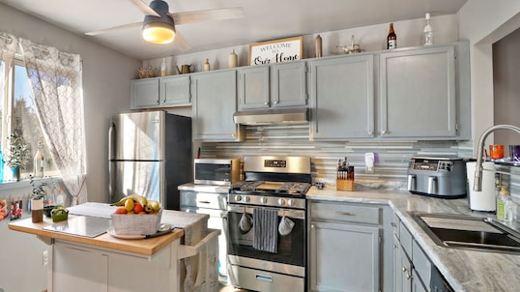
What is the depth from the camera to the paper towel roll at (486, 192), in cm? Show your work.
Edges: (484, 161), (487, 212)
Actual size parallel to the image plane ≈ 30.5 cm
Size in the image = √((487 - 484)² + (212 - 161)²) = 51 px
Focal length ≈ 280 px
Distance from the camera = focal length × actual size / size in the image = 280 × 30.5 / 51 = 167.5 cm
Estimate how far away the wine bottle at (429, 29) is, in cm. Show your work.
Edges: (427, 12), (429, 45)
Actual size parallel to the image plane ≈ 28.3 cm
Size in the image = √((429 - 427)² + (45 - 12)²) = 33 px
Distance from the camera = focal length × actual size / size in the image = 280 × 28.3 / 33 = 240.1 cm
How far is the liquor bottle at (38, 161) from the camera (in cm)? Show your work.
Edges: (38, 141), (38, 177)
Actual size parallel to the image plane ≈ 33.9 cm
Size in the image = 177 - 141 = 36 px
Distance from the camera = focal length × actual size / size in the image = 280 × 33.9 / 36 = 263.7 cm
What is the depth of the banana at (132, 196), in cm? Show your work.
Edges: (110, 204), (146, 203)
Actual size parallel to the image plane ≈ 18.6 cm
Size in the image = √((146 - 110)² + (204 - 203)²) = 36 px
Distance from the camera = focal length × actual size / size in the image = 280 × 18.6 / 36 = 144.7 cm
